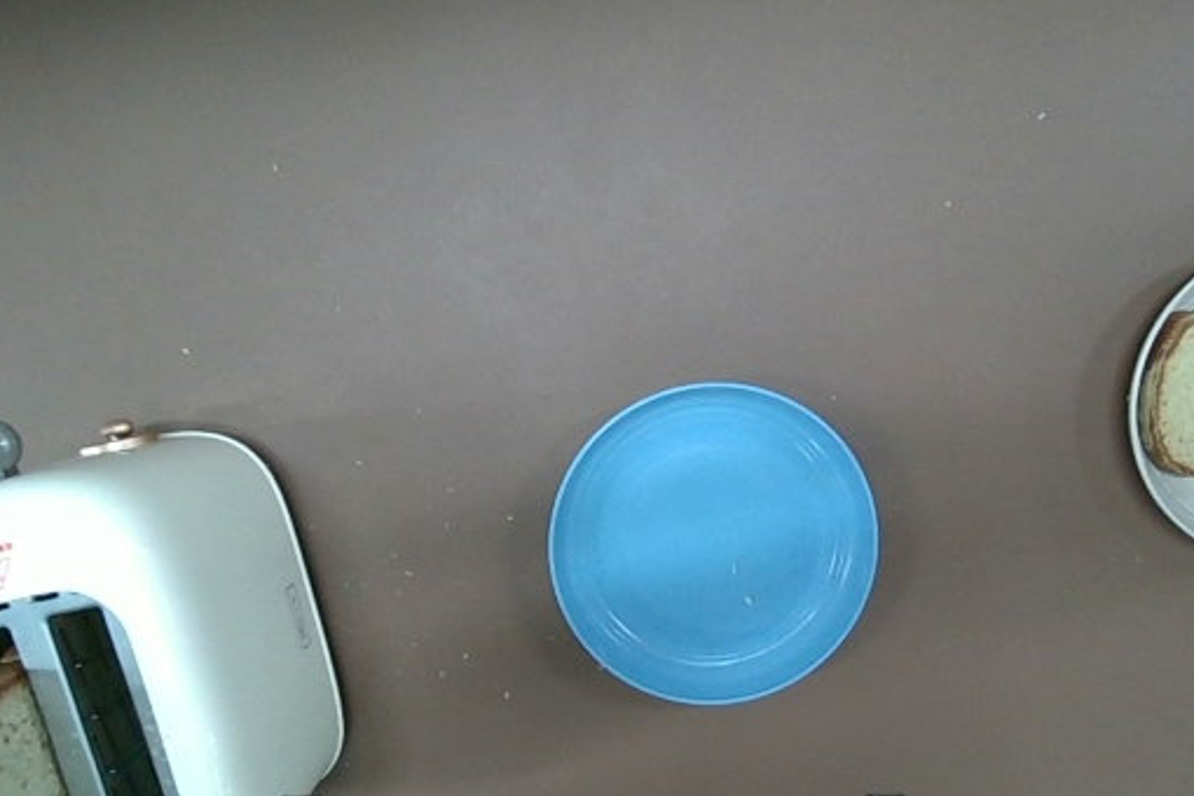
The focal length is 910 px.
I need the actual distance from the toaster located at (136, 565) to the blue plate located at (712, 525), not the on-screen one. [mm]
310mm
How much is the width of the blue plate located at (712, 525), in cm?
19.8cm
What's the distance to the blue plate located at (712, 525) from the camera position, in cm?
55.9cm
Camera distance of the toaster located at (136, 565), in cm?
39.6cm
